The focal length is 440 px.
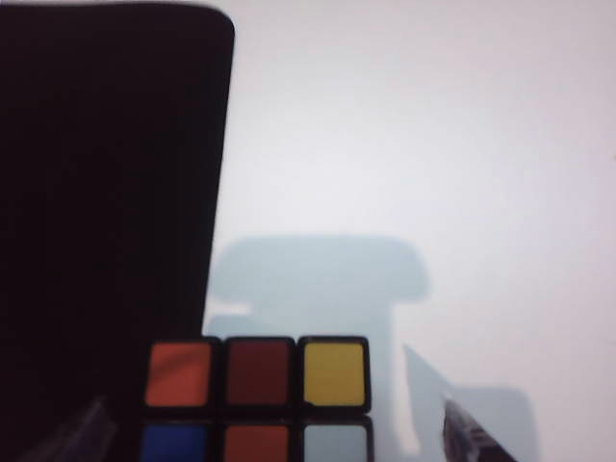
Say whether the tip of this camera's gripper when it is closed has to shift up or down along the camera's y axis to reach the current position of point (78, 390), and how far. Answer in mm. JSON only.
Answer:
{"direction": "down", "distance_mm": 22}

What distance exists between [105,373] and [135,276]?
38 mm

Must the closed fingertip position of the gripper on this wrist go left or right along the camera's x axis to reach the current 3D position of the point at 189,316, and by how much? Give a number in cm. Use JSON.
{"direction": "left", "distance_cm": 4.0}

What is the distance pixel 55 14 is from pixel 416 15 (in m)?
0.181

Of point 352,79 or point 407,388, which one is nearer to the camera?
point 407,388

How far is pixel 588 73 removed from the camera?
21.6 centimetres

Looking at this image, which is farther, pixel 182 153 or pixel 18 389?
pixel 182 153

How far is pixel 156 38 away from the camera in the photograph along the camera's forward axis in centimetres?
21.5

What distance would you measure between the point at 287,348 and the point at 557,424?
118mm

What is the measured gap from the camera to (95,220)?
0.184m

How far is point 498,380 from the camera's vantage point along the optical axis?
170 millimetres

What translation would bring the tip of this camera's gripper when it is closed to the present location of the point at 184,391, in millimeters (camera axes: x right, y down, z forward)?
(-24, 4, 16)

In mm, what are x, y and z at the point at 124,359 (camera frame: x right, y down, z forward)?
(-71, 49, 167)

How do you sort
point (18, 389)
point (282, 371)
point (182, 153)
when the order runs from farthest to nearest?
point (182, 153), point (18, 389), point (282, 371)

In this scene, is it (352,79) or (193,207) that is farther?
(352,79)

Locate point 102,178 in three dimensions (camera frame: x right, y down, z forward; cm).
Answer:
(-9.1, -2.2, 19.0)

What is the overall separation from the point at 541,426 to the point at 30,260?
209 mm

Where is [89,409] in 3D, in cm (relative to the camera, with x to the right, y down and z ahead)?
(-8.2, 6.6, 16.1)

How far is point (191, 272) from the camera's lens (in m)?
0.178

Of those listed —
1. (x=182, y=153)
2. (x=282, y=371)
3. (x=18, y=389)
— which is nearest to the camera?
(x=282, y=371)

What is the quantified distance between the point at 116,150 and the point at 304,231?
0.298 feet

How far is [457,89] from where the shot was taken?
21.1 centimetres

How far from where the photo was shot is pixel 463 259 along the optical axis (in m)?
0.185

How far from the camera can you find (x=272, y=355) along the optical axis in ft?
0.379

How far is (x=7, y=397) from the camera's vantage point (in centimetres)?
16.1

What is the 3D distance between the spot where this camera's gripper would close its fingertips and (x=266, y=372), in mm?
18

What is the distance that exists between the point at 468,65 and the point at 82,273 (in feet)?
0.652
